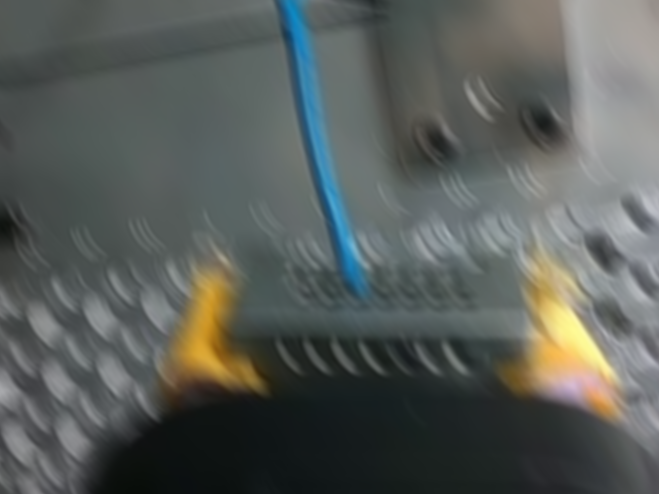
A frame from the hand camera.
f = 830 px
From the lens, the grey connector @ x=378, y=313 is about 0.117 m away.
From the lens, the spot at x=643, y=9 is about 0.226 m away.
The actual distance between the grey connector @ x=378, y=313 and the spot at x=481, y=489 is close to 0.045 m.
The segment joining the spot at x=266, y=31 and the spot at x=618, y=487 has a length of 0.200 m.
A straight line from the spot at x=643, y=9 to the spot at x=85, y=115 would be 0.169 m long.
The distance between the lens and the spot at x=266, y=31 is 0.250 m.
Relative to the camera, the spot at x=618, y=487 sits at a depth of 0.075 m.
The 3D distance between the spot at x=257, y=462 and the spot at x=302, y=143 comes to 0.183 m.
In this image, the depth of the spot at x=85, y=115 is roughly 0.267 m.
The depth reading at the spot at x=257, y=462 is 0.079 m.
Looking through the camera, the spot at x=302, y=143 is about 0.254 m away.
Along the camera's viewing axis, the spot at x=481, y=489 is 0.074 m out.
